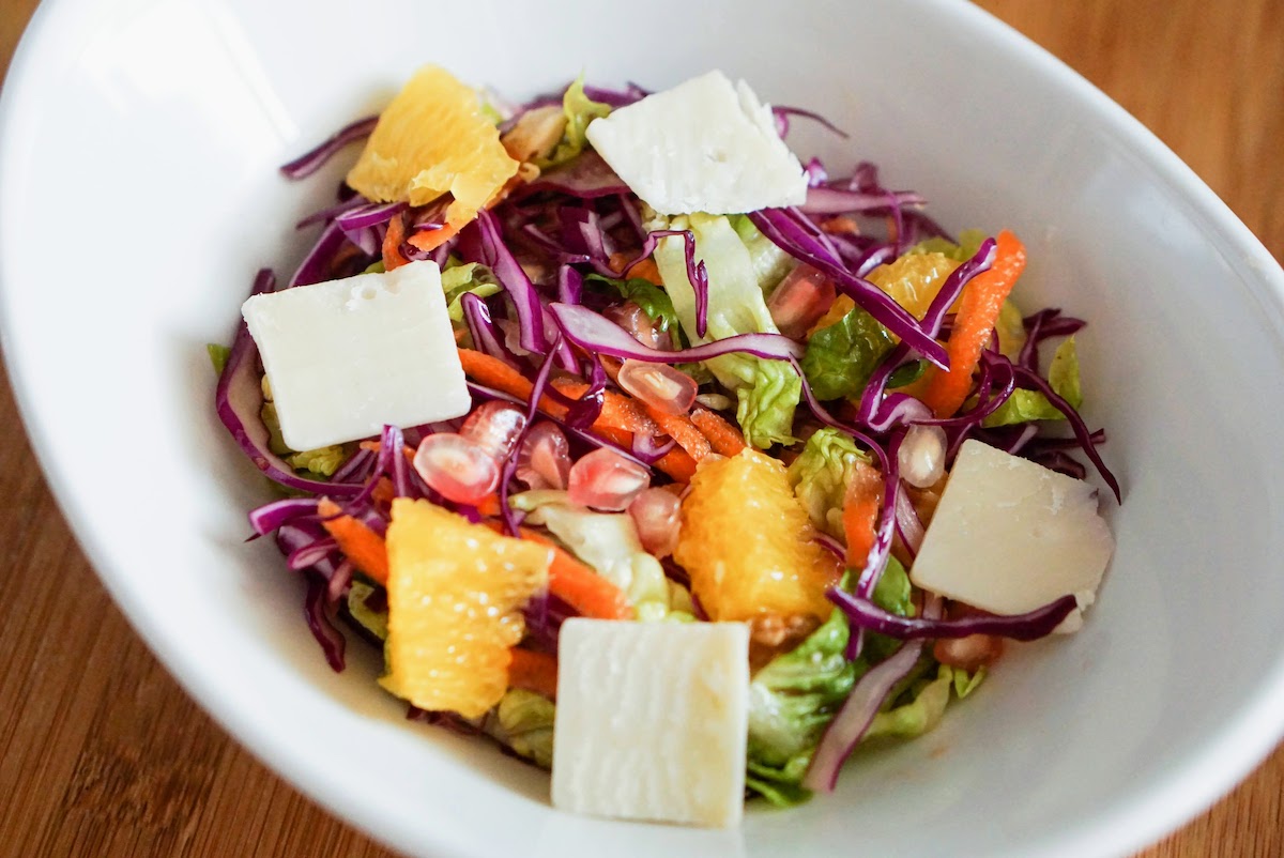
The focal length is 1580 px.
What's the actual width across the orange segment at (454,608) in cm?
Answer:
2.0 cm
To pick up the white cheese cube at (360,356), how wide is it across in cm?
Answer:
2.7 cm
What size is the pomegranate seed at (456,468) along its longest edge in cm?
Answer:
1.2 cm
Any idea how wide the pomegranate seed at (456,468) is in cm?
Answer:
0.9 cm
